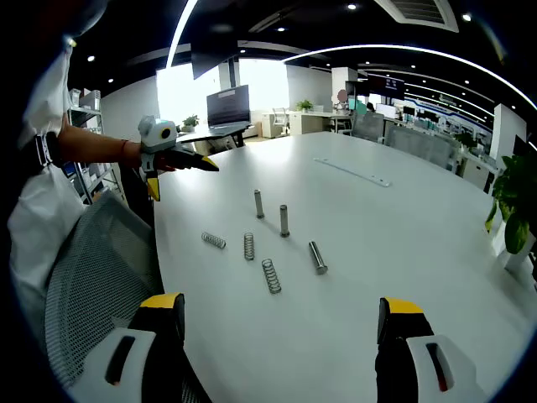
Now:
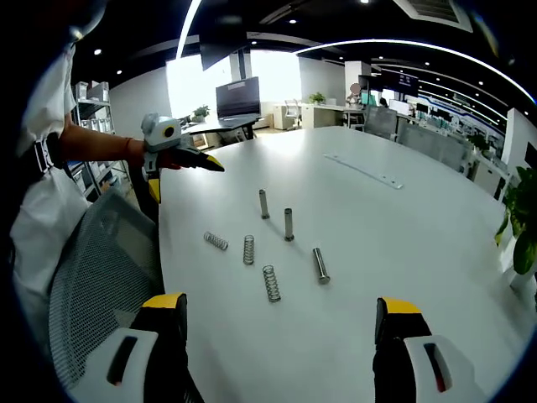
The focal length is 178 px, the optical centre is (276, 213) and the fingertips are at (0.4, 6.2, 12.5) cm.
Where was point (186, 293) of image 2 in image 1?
[184, 293]
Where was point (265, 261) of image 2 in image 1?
[263, 256]
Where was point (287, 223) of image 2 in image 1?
[282, 220]
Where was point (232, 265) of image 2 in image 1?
[231, 262]
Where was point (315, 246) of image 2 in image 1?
[310, 240]
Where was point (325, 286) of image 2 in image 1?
[323, 276]
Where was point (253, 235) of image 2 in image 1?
[252, 232]
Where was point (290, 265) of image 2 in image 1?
[288, 259]
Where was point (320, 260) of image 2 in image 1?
[317, 252]
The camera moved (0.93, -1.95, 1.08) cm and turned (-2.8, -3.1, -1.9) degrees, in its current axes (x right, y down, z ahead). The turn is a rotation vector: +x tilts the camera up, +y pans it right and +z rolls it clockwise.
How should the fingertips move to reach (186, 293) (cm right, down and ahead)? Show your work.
In image 1: (184, 293)
Lens distortion: too large to triangulate
Depth ≈ 21.7 cm
Right of the camera ≈ -13.1 cm
Down from the camera ≈ 11.6 cm
Offset = (right, down, depth) − fingertips = (-13.1, 11.6, 21.7) − (0.4, 6.2, 12.5) = (-13.5, 5.4, 9.2) cm
If I closed now, would that point be between the fingertips? no
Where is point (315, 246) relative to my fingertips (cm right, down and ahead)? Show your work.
In image 1: (310, 240)
Lens distortion: small
Without the rotation = (310, 240) rotated by (2.8, 3.1, 1.9) degrees = (319, 233)
Shift in y = 233 − 246 = -13 px
Pixels from centre = 233 − 213 = 20 px
Depth = (focal length × move down − pixels from centre × move ahead) ÷ shift = (178 × (-1.95) − 20 × 1.08) ÷ (-13) = (-347.1 − 21.6) ÷ (-13) = -368.7 ÷ (-13) = 28.4 cm
Right of the camera = (x − centre x) × depth ÷ focal length = (315 − 276) × 28.4 ÷ 178 = 6.2 cm
Down from the camera = (y − centre y) × depth ÷ focal length = (246 − 213) × 28.4 ÷ 178 = 5.3 cm
Offset = (right, down, depth) − fingertips = (6.2, 5.3, 28.4) − (0.4, 6.2, 12.5) = (5.8, -0.9, 15.9) cm
If I closed now, would that point be between the fingertips? no
